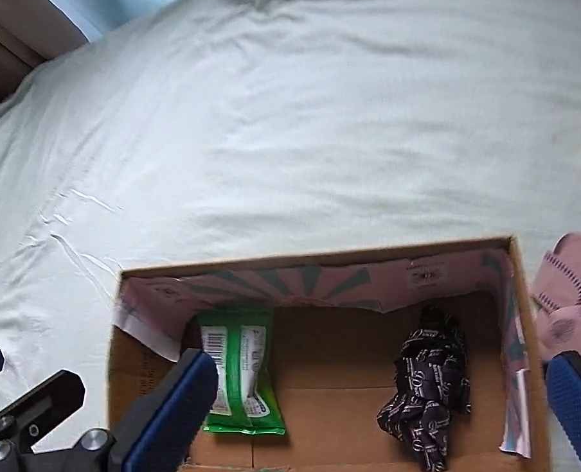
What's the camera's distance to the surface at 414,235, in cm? 34.0 cm
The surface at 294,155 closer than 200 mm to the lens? no
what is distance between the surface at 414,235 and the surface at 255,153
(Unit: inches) 8.2 in
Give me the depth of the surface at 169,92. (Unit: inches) 22.5 in
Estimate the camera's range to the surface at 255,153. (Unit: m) 0.449 m
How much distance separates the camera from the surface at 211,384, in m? 0.113 m
